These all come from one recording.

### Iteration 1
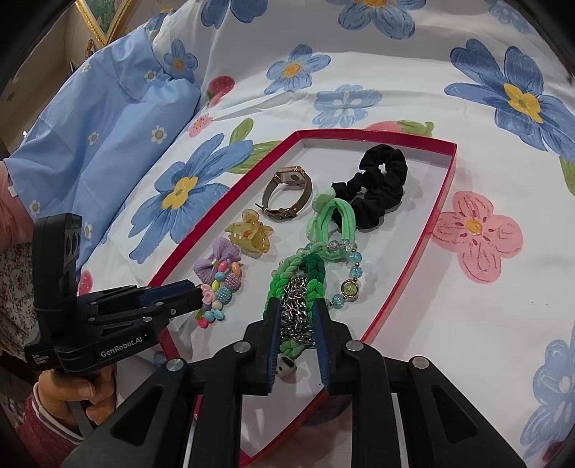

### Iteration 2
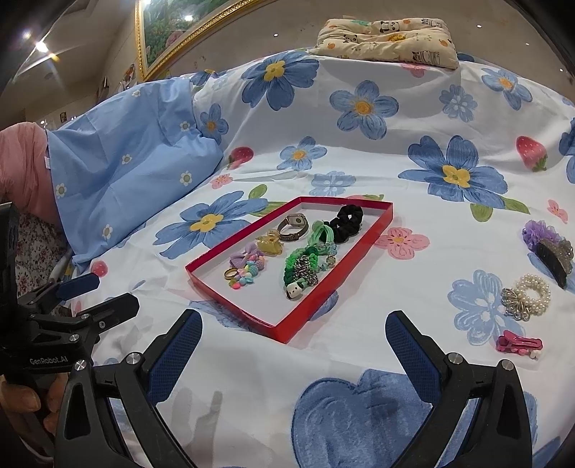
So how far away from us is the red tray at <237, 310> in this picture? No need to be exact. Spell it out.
Eight inches
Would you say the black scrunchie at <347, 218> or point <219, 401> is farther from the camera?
The black scrunchie at <347, 218>
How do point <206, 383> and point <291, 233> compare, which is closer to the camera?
Point <206, 383>
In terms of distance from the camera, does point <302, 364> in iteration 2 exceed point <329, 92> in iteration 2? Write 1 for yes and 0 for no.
0
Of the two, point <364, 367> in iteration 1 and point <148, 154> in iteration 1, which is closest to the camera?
Point <364, 367> in iteration 1
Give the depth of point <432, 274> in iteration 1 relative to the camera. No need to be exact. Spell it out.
Five inches
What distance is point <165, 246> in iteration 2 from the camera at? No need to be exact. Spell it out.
Seventeen inches
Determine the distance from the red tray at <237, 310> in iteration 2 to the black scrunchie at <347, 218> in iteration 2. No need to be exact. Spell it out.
Nine inches
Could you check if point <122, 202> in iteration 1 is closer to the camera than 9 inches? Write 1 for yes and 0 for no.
0
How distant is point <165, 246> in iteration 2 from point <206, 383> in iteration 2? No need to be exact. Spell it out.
Fifteen inches
